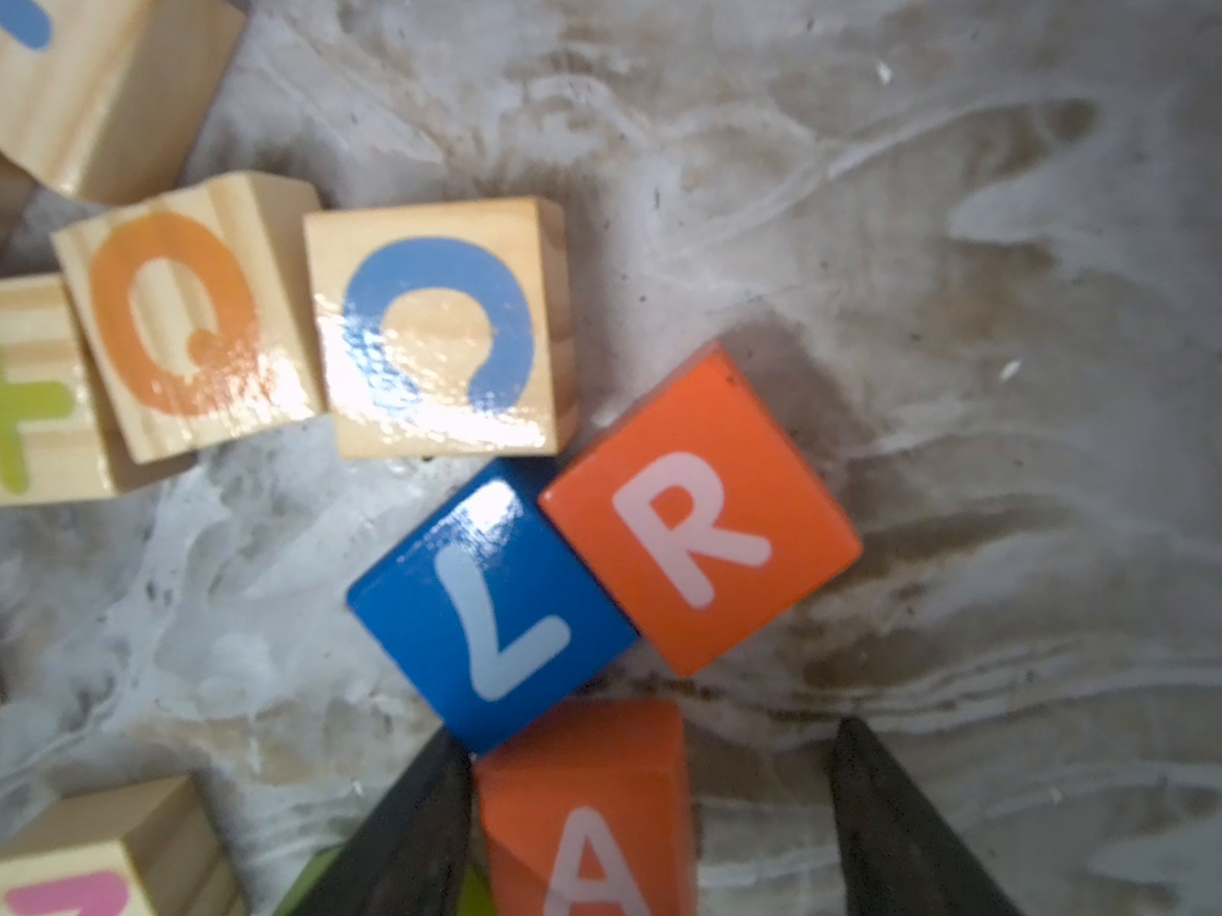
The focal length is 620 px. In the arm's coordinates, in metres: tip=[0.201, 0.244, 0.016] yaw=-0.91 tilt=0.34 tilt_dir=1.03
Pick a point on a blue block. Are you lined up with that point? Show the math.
Blue block: at (490, 614)
Where the gripper would land: (656, 754)
Offset right in the image ≈ -0.020 m
Offset up in the image ≈ 0.026 m
Image right, in the arm's axes = (cos(yaw), sin(yaw)) = (cos(-0.91), sin(-0.91)) = (0.614, -0.790)
Image up, in the arm's axes = (-sin(yaw), cos(yaw)) = (0.790, 0.614)
Move = offset right × image right + offset up × image up = -0.020 × (0.614, -0.790) + 0.026 × (0.790, 0.614) = (0.008, 0.032) m
Target = tip + move = (0.201, 0.244) + (0.008, 0.032) = (0.209, 0.276) m
Length of the move = √(0.008² + 0.032²) = 0.033 m
Lined up (within 0.02 m)? 0.033 ≥ 0.02, so no
